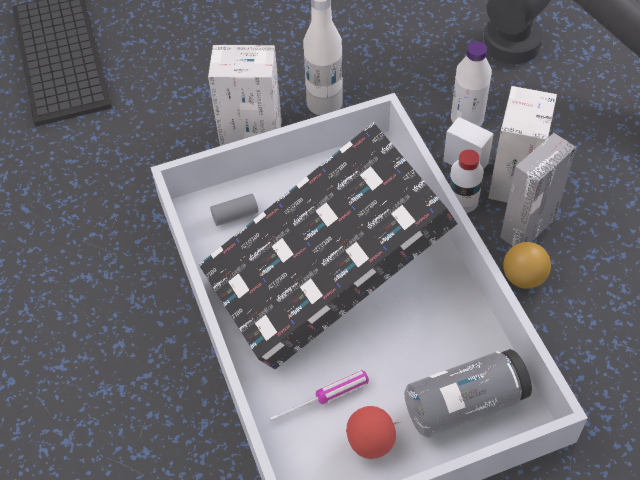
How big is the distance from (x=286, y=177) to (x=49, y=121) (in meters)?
0.417

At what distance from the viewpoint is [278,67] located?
1676mm

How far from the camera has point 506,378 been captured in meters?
1.241

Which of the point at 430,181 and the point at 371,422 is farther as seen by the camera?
the point at 430,181

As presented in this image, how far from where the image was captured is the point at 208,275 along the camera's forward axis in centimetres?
136.6

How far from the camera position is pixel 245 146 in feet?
4.859

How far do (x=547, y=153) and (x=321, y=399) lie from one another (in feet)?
1.497

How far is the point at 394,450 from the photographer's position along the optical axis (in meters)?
1.263

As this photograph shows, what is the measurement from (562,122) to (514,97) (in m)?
0.214

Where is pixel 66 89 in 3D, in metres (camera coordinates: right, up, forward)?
(-0.430, 0.255, 1.641)

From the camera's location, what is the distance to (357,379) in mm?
1301

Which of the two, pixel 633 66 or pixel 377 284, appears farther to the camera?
pixel 633 66

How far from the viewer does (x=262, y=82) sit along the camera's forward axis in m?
1.436

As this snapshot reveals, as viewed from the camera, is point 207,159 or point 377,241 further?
point 207,159

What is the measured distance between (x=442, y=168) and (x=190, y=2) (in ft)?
1.942

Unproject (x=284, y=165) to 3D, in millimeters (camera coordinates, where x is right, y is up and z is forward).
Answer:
(-57, 119, 1546)

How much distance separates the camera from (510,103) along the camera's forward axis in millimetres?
1398

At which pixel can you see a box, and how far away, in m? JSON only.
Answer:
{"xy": [325, 246], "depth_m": 1.311}
